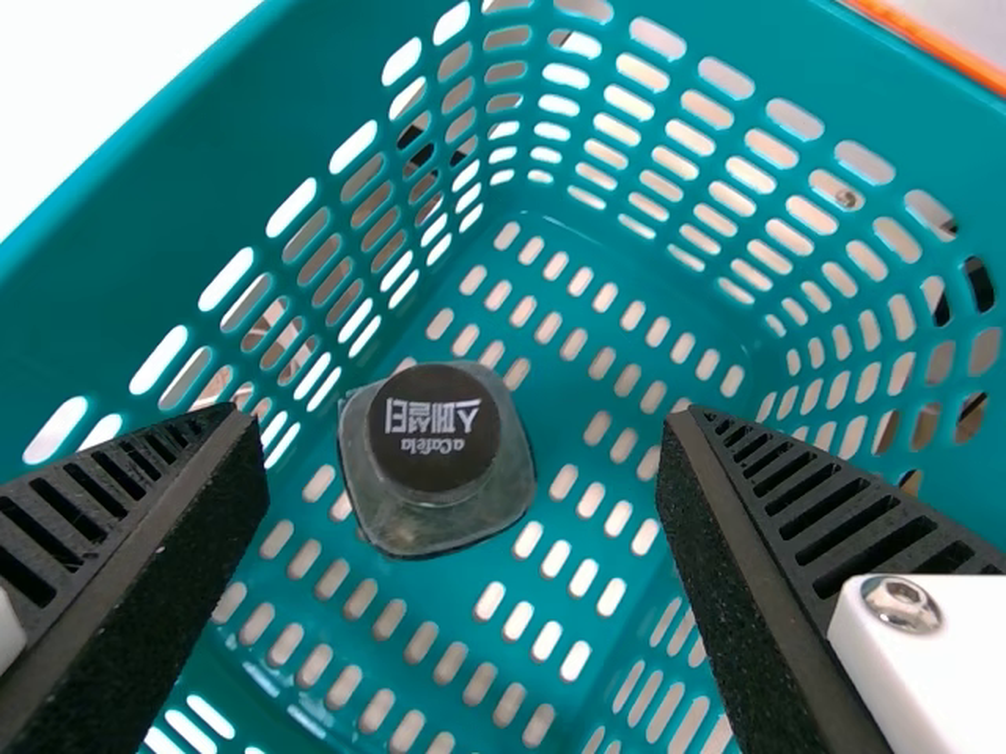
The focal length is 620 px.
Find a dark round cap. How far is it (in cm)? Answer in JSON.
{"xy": [434, 417], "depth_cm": 17.5}
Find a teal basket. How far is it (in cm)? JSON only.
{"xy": [648, 208], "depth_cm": 34.8}
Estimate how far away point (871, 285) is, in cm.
28.7
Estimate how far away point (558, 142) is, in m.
0.336
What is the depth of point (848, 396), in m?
0.279
